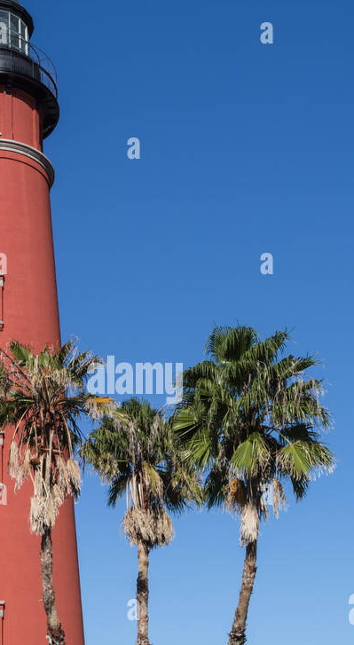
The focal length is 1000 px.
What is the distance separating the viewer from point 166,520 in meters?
25.2

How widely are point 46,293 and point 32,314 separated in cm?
128

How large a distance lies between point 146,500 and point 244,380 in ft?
13.2

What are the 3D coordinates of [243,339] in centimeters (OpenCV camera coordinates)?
(160, 42, 2431)

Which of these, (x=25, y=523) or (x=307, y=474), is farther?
(x=25, y=523)

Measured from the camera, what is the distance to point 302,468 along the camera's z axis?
2252cm

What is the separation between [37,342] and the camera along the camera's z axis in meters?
35.0

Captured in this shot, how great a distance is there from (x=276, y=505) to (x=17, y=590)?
40.3 ft

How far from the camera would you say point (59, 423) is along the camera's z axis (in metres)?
22.5

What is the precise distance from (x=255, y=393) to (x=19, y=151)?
18023 millimetres

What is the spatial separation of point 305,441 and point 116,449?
16.0 feet

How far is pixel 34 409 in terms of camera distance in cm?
2238

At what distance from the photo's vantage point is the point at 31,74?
129ft

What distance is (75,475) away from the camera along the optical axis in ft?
72.2

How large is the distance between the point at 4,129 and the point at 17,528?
15040mm

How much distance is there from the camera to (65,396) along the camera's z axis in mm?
22578

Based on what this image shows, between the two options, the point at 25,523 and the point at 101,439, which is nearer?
the point at 101,439

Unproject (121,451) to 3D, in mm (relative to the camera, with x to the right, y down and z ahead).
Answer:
(-1402, 3282, 25389)

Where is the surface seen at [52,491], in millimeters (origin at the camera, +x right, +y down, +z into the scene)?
(-2749, 3727, 21878)

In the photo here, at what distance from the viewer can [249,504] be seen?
22.9m
